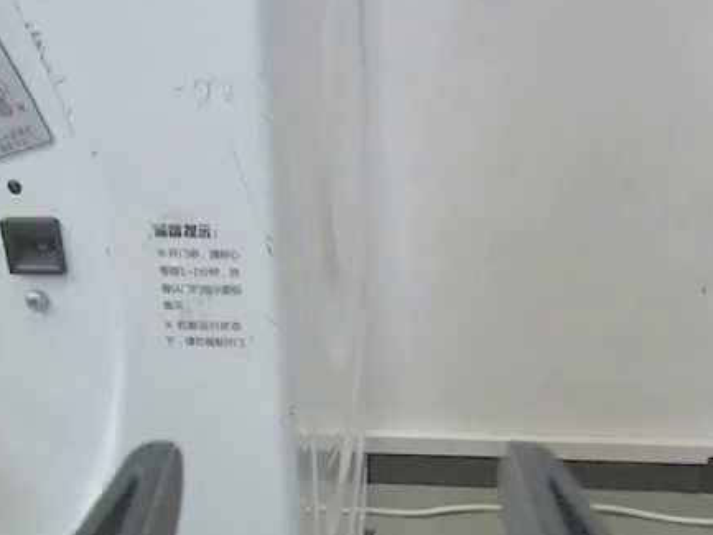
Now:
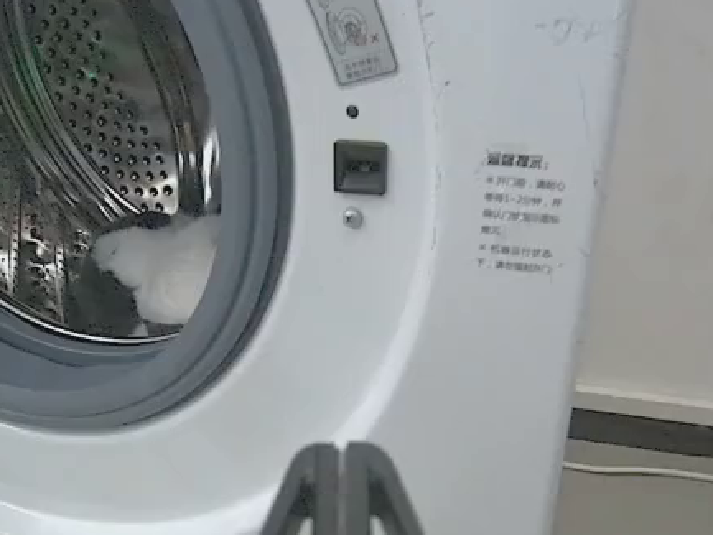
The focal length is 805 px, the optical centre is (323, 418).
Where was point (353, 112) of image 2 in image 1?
[15, 188]
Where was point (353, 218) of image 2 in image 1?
[37, 300]
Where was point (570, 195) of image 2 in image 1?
[246, 263]
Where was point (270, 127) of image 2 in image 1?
out of view
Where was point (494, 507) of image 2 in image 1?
out of view
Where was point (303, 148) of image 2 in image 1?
out of view
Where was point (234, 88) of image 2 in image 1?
out of view
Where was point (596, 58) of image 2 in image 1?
[243, 120]
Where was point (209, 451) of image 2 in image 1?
out of view
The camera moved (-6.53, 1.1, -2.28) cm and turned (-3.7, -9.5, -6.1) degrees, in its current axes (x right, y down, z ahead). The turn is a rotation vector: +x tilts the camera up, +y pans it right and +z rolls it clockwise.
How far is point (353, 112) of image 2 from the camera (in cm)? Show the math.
Match in image 1: (15, 188)
Lens distortion: small
With the camera's turn undone = (15, 188) rotated by (3.7, 9.5, 6.1) degrees = (183, 119)
Shift in x = 183 - 353 = -170 px
Pixels from centre = 183 - 323 = -140 px
Depth = (focal length * move right - pixels from centre * move ahead) / shift = (805 * (-6.53) - (-140) * (-2.28)) / (-170) = (-5256.65 - 319.2) / (-170) = -5575.85 / (-170) = 32.8 cm
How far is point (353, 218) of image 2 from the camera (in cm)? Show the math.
Match in image 1: (37, 300)
Lens distortion: small
With the camera's turn undone = (37, 300) rotated by (3.7, 9.5, 6.1) degrees = (194, 230)
Shift in x = 194 - 353 = -159 px
Pixels from centre = 194 - 323 = -129 px
Depth = (focal length * move right - pixels from centre * move ahead) / shift = (805 * (-6.53) - (-129) * (-2.28)) / (-159) = (-5256.65 - 294.12) / (-159) = -5550.77 / (-159) = 34.9 cm
